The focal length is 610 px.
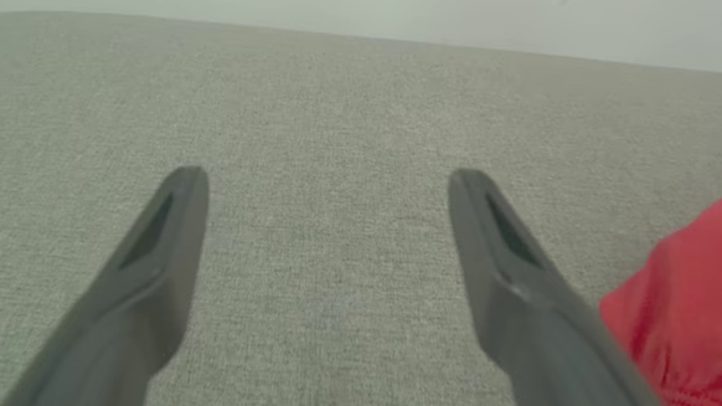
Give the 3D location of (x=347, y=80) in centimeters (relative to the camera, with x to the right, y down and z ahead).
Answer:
(-0.8, -7.9, 38.5)

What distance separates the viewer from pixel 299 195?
0.28 m

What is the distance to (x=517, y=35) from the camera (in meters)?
0.66

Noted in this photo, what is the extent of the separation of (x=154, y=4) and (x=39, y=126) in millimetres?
361

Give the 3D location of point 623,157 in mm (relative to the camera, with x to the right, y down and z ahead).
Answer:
(144, -26, 343)

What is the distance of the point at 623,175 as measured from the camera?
32.6 centimetres

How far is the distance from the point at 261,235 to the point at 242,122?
3.60 inches

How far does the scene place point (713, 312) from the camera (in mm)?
196

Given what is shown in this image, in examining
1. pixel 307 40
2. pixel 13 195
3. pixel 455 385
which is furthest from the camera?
pixel 307 40

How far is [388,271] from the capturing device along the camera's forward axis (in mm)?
252

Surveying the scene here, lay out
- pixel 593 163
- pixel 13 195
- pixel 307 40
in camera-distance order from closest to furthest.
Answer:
1. pixel 13 195
2. pixel 593 163
3. pixel 307 40

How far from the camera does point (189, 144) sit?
30.4 cm

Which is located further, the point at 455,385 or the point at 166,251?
the point at 455,385

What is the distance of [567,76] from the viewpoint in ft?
1.42

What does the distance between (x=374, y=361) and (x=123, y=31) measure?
332mm

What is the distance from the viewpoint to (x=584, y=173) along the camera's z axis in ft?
1.06

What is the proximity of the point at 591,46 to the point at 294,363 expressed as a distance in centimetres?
58.0

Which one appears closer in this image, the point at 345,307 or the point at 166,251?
the point at 166,251

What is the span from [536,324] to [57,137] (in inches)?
11.46

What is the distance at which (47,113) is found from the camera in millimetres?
321

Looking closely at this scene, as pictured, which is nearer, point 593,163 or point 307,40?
point 593,163

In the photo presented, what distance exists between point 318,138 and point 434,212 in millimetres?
78

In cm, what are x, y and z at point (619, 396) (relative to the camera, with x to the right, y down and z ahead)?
(2.8, 2.1, 6.9)
